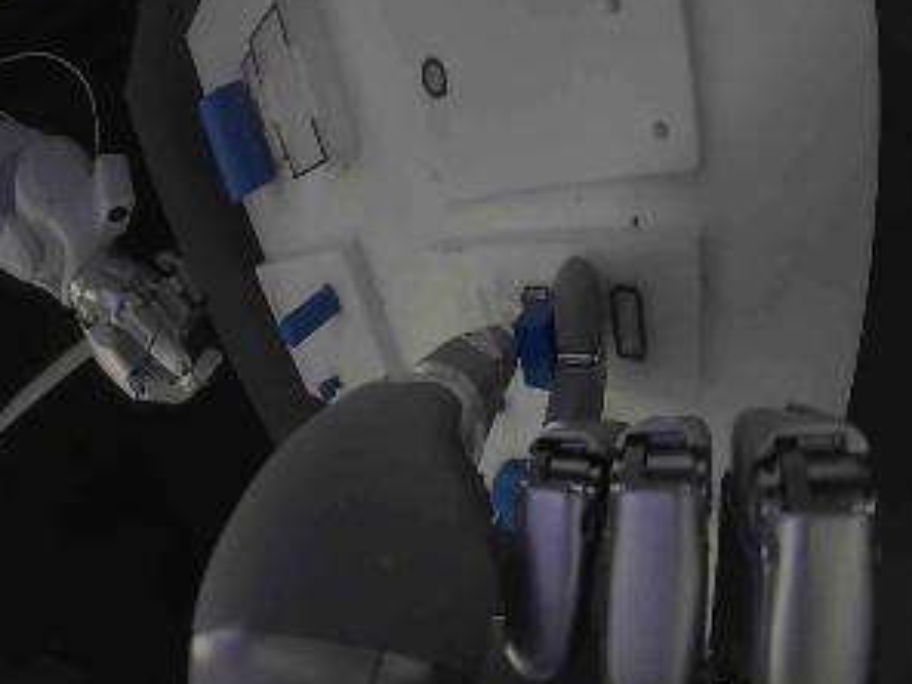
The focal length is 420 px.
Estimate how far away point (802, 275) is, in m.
0.104
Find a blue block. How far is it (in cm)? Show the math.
Position in the image: (238, 140)
Opposite edges: (218, 90), (255, 188)
Span in pixels = √((255 − 218)² + (188 − 90)²) = 105 px
True span ≈ 5.7 cm
Depth = focal length × true span / span in pixels = 420 × 5.7 / 105 = 22.8 cm
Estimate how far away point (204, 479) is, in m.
0.608
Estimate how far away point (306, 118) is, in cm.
17.5
